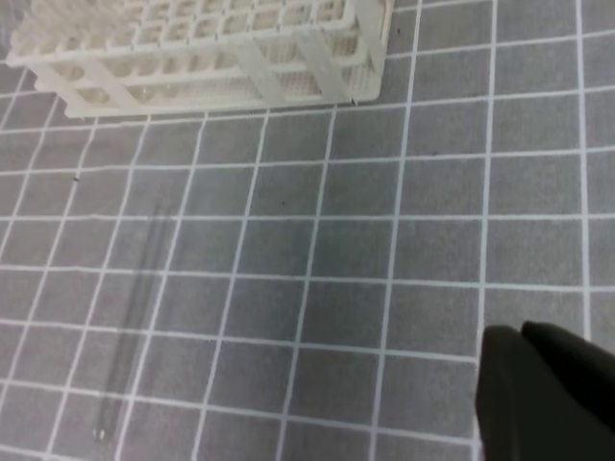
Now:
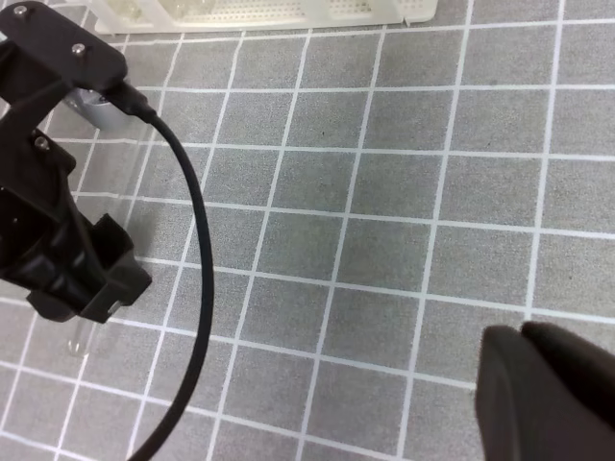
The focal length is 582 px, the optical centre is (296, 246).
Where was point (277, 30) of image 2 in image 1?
[237, 111]
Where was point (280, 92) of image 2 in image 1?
[241, 167]
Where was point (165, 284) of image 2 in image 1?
[134, 354]
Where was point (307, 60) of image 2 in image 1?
[265, 137]
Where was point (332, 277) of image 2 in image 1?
[297, 337]
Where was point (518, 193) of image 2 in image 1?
[463, 252]
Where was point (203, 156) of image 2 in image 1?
[170, 227]
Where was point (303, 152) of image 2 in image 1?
[265, 221]
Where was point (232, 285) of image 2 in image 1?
[200, 351]
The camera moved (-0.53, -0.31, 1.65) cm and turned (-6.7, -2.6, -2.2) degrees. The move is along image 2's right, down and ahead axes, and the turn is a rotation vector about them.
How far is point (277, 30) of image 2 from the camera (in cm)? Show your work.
Same point in image 1: (237, 111)
Lens distortion: small
Without the rotation = (237, 111) rotated by (6.7, 2.6, 2.2) degrees = (269, 36)
Disparity in x = 269 − 277 = -8 px, too small to triangulate
Estimated depth ≈ 36.0 cm
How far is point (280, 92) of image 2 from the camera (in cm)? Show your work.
Same point in image 1: (241, 167)
Lens distortion: small
Without the rotation = (241, 167) rotated by (6.7, 2.6, 2.2) degrees = (271, 95)
Disparity in x = 271 − 280 = -9 px, too small to triangulate
Estimated depth ≈ 34.7 cm
